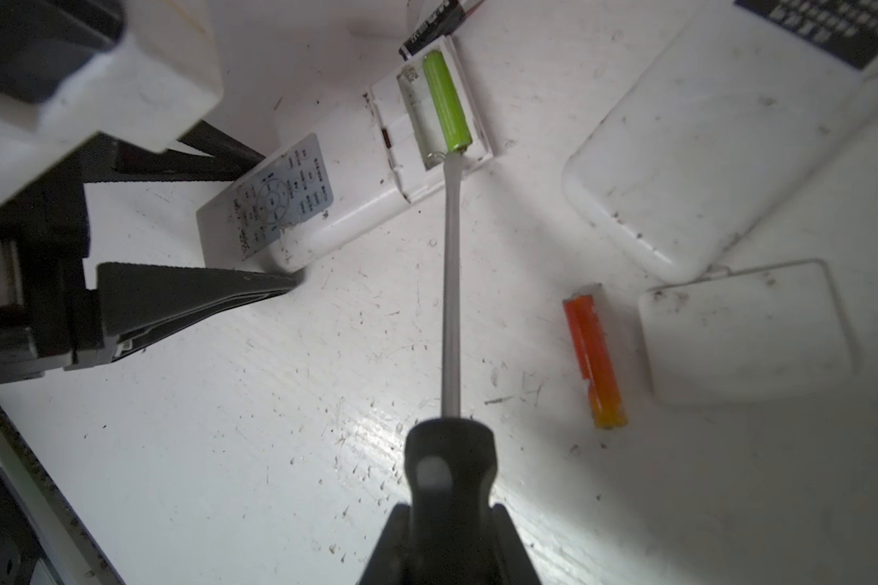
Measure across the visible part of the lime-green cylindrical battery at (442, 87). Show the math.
True size ≈ 4.2 cm
Edge pixels: (431, 52), (462, 150)
Size in pixels = √((462 − 431)² + (150 − 52)²) = 103 px
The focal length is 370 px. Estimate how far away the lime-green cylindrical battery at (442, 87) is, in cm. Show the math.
Depth = focal length × true size / size in pixels = 370 × 4.2 / 103 = 15.1 cm
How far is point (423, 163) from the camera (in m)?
0.145
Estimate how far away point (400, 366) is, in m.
0.159
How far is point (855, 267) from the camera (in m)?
0.104
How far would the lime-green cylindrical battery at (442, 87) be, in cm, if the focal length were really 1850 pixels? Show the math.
Depth = focal length × true size / size in pixels = 1850 × 4.2 / 103 = 75.4 cm
